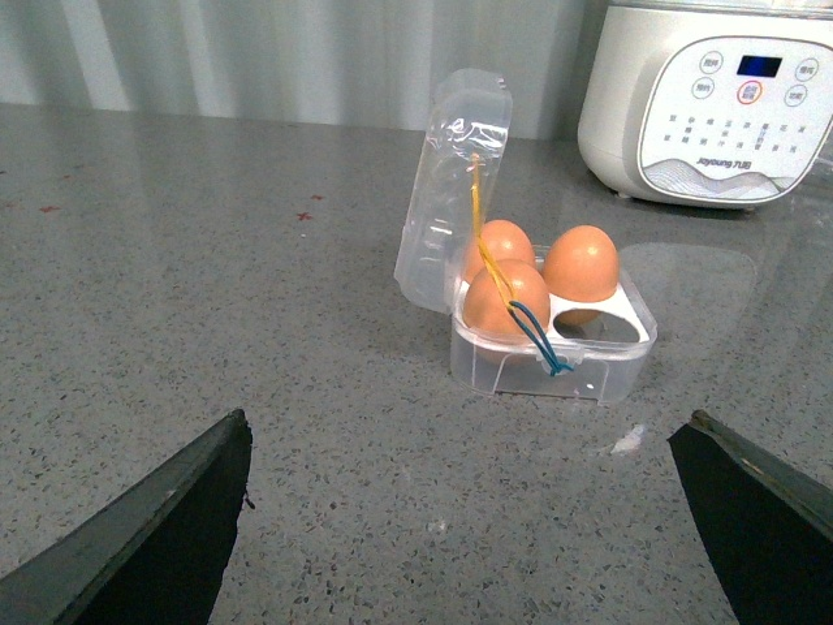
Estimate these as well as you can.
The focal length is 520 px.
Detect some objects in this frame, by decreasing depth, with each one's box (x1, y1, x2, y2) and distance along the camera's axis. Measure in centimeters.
- brown egg: [541, 225, 620, 326], 27.3 cm
- brown egg: [463, 220, 536, 284], 27.3 cm
- brown egg: [463, 259, 551, 335], 24.1 cm
- clear plastic egg container: [394, 69, 657, 402], 18.7 cm

